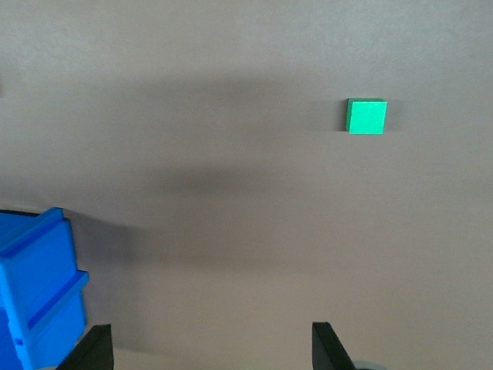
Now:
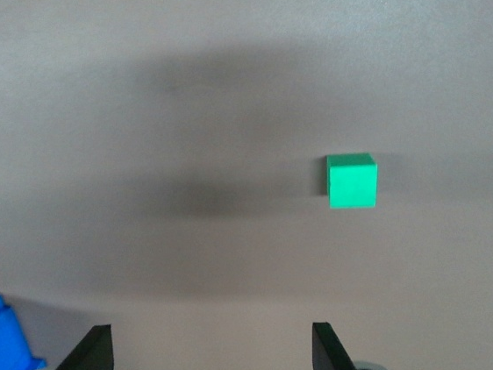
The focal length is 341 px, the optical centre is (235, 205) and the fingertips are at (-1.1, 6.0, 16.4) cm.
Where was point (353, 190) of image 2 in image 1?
[367, 120]
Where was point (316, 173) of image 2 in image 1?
[339, 111]
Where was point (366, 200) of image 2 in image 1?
[376, 129]
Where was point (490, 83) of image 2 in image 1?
[473, 47]
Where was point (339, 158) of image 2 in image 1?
[358, 99]
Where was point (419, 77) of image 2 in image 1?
[421, 42]
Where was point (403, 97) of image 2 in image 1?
[409, 56]
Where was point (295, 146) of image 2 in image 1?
[323, 92]
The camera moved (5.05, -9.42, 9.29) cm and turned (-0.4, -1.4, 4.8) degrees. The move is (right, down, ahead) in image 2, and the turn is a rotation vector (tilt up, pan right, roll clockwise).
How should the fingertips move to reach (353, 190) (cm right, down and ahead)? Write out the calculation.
In image 1: (367, 120)
Lens distortion: small
With the camera's turn undone = (367, 120) rotated by (0.4, 1.4, -4.8) degrees = (369, 105)
Parallax in y = 105 - 190 = -85 px
Pixels from centre = 105 - 205 = -100 px
Depth = (focal length * move down - pixels from centre * move ahead) / parallax = (341 * (-9.42) - (-100) * 9.29) / (-85) = (-3212.22 - (-929)) / (-85) = -2283.22 / (-85) = 26.9 cm
Right of the camera = (x - centre x) * depth / focal length = (353 - 235) * 26.9 / 341 = 9.3 cm
Down from the camera = (y - centre y) * depth / focal length = (190 - 205) * 26.9 / 341 = -1.2 cm
Offset = (right, down, depth) - fingertips = (9.3, -1.2, 26.9) - (-1.1, 6.0, 16.4) = (10.4, -7.2, 10.5) cm
If I closed now, would that point be between the fingertips? no
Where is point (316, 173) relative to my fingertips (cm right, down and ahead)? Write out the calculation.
In image 1: (339, 111)
Lens distortion: small
With the camera's turn undone = (339, 111) rotated by (0.4, 1.4, -4.8) degrees = (340, 99)
Parallax in y = 99 - 173 = -74 px
Pixels from centre = 99 - 205 = -106 px
Depth = (focal length * move down - pixels from centre * move ahead) / parallax = (341 * (-9.42) - (-106) * 9.29) / (-74) = (-3212.22 - (-984.74)) / (-74) = -2227.48 / (-74) = 30.1 cm
Right of the camera = (x - centre x) * depth / focal length = (316 - 235) * 30.1 / 341 = 7.1 cm
Down from the camera = (y - centre y) * depth / focal length = (173 - 205) * 30.1 / 341 = -2.8 cm
Offset = (right, down, depth) - fingertips = (7.1, -2.8, 30.1) - (-1.1, 6.0, 16.4) = (8.2, -8.8, 13.7) cm
If I closed now, would that point be between the fingertips? no
